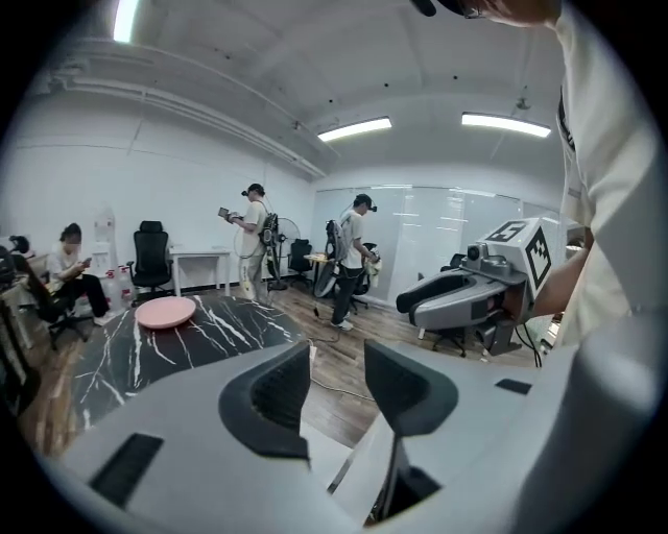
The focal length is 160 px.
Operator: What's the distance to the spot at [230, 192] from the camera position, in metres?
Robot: 2.29 metres
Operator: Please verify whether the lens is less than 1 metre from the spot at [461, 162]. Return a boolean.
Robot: False
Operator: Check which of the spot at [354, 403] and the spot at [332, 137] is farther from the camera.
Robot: The spot at [332, 137]
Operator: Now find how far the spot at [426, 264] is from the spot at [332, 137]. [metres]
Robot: 2.66 metres
